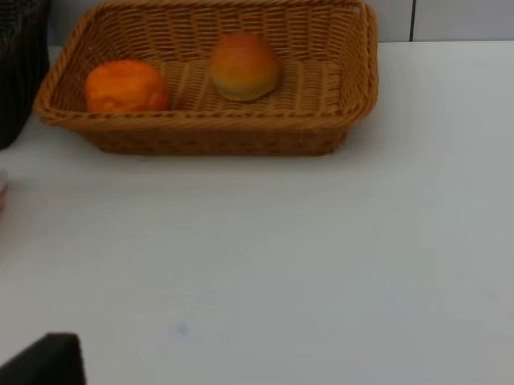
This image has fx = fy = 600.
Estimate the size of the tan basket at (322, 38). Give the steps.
True span: about 28.8 cm
Opposite edges: (45, 79), (376, 75)
Span in the image = sqrt((376 - 45)^2 + (79 - 75)^2) = 331 px
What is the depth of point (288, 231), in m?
0.484
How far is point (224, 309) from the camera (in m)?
0.438
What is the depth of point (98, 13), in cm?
60.9
